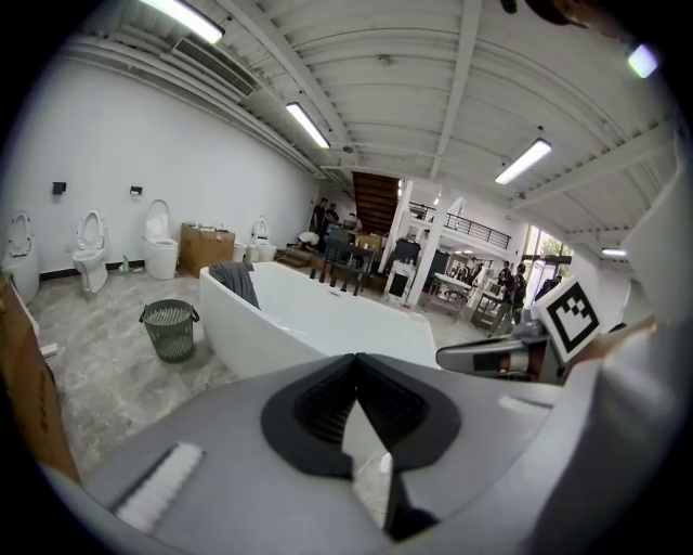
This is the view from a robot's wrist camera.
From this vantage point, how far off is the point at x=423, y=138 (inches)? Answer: The depth is 77.2 in.
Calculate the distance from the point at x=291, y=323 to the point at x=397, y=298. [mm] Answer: It's about 2229 mm.
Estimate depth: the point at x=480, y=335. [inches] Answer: About 96.1 in from the camera.
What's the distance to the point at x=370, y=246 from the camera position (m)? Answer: I'd say 3.568 m.
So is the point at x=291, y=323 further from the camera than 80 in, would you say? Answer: Nope.
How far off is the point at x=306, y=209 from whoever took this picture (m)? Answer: Around 4.684 m.
